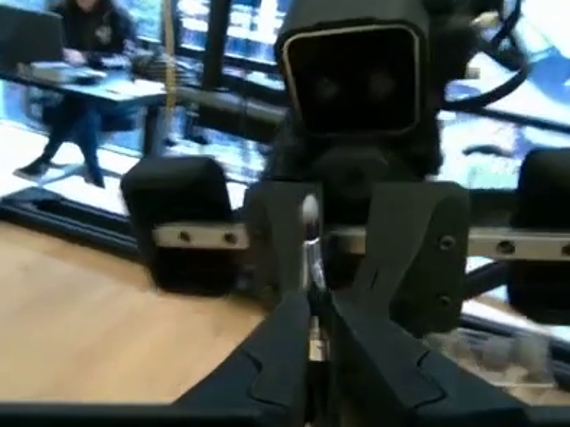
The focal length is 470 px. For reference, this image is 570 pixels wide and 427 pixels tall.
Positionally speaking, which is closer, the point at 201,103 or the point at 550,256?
the point at 550,256

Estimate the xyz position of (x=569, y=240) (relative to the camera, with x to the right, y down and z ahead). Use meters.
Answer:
(0.100, 0.010, 0.165)

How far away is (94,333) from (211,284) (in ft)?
0.919

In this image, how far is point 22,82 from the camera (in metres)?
2.013

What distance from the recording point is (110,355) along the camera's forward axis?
16.27 inches

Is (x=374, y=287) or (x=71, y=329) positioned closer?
(x=374, y=287)

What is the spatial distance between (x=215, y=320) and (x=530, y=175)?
1.268 ft

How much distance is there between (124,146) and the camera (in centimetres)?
302.0

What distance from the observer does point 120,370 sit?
398 mm

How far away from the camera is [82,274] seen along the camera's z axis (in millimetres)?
527

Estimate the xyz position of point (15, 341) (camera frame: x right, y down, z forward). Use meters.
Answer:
(-0.241, 0.114, 0.405)

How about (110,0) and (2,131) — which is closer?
(110,0)

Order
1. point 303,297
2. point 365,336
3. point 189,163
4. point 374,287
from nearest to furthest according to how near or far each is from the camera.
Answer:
point 365,336
point 303,297
point 374,287
point 189,163

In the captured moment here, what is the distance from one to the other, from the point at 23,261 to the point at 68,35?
2.543m

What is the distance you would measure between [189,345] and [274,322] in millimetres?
389

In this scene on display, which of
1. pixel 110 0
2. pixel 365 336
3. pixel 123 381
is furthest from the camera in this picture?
pixel 110 0

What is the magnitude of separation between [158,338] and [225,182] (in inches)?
11.92

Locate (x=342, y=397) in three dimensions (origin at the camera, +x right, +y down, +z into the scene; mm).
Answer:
(11, 35, 87)

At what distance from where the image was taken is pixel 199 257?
0.207 metres

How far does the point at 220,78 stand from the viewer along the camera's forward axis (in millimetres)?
977

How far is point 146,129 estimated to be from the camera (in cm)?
243.2

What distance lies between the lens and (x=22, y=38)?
2.209 metres

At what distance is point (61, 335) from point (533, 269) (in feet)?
1.315
